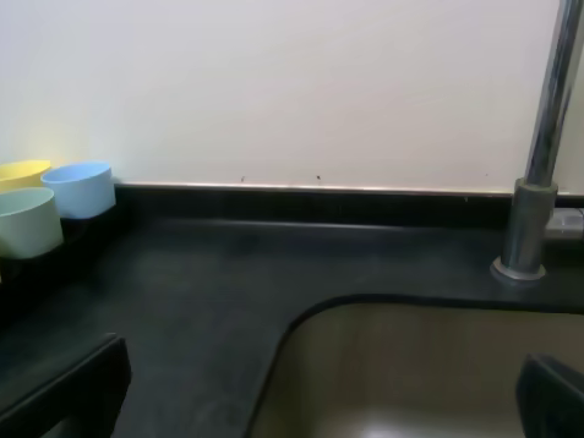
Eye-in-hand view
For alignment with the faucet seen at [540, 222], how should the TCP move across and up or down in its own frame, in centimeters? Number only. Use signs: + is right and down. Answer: (19.5, 9.5)
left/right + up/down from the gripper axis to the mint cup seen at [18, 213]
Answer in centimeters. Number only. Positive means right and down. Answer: (-29.6, 9.5)
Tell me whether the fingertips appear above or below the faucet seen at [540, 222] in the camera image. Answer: below
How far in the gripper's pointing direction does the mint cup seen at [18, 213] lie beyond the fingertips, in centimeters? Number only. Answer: 26.5
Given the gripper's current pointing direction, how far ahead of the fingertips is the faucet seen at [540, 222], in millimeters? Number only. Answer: 257
